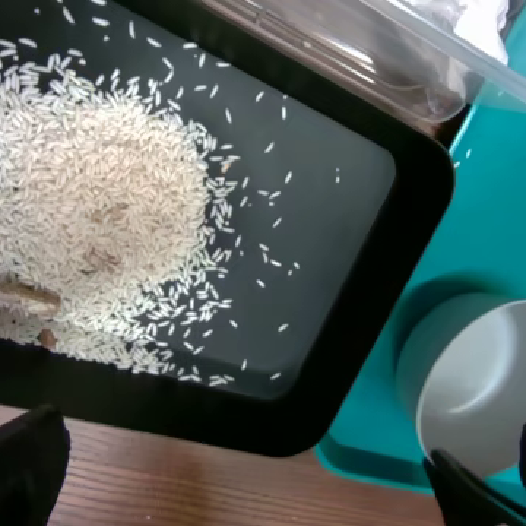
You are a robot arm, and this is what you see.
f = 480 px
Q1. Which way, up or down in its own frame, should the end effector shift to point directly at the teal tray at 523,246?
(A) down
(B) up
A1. A

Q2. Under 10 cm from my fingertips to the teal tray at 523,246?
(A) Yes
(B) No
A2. B

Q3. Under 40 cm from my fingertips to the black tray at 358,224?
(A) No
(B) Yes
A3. B

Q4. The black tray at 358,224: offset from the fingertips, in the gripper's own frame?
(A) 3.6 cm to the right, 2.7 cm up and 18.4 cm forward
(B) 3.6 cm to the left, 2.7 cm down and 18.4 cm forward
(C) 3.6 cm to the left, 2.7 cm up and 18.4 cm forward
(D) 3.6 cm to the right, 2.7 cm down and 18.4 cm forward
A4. D

